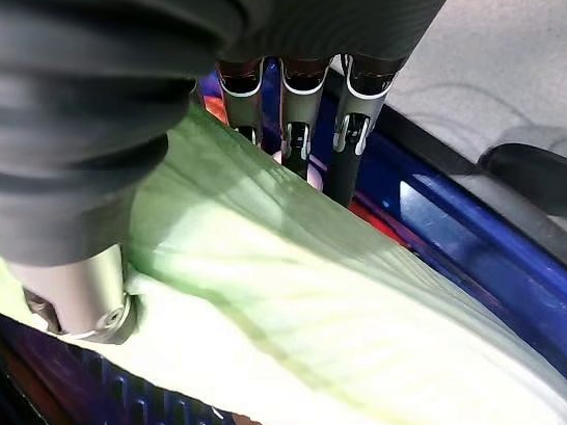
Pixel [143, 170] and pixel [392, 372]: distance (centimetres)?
9.5
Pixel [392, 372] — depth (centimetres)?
10.4
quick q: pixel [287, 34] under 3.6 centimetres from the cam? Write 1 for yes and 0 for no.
0
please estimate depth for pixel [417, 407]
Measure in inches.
4.2
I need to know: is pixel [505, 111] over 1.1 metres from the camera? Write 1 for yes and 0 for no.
0
